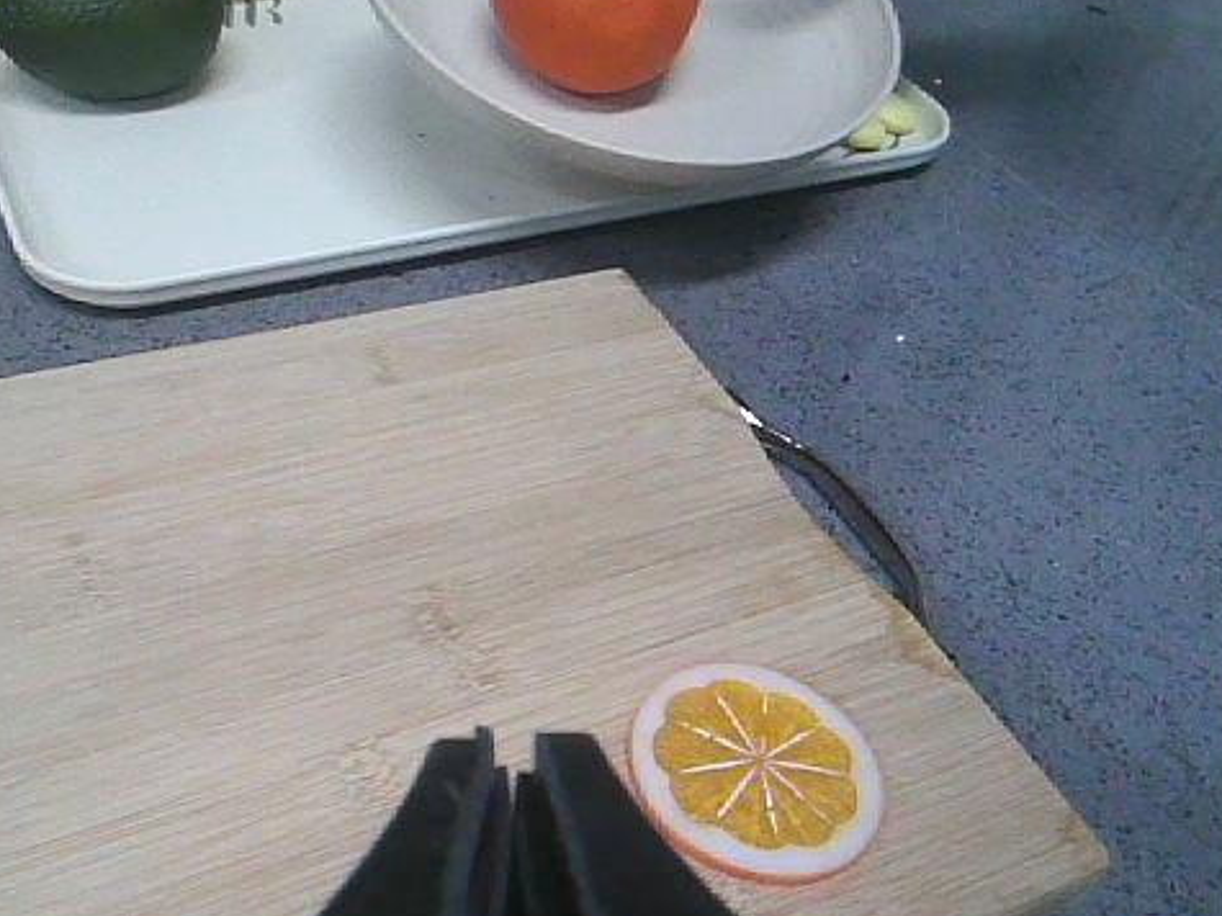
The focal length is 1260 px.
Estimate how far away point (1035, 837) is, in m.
0.29
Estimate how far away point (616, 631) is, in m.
0.32
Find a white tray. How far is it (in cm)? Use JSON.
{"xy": [312, 160], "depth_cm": 47.5}
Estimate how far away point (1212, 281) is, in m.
0.49
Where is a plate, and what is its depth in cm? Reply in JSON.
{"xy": [785, 63], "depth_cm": 48.0}
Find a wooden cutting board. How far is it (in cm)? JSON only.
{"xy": [78, 659], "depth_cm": 29.6}
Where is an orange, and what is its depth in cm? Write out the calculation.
Pixel: (598, 29)
Edge pixels: (500, 30), (688, 30)
Size in pixels = 688 - 500 = 188 px
True size ≈ 6.7 cm
Distance from the camera = focal length × true size / size in pixels = 1260 × 6.7 / 188 = 44.9 cm
